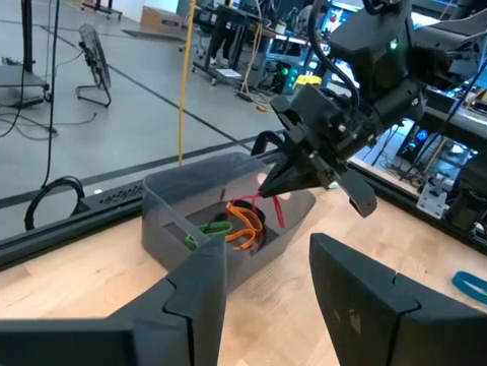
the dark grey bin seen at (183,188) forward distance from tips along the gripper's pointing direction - 29.1 centimeters
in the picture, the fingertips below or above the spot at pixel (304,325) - above
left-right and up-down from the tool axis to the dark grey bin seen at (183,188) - 7.8 centimeters left; 8.8 centimeters down
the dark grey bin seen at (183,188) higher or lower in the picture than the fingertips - higher
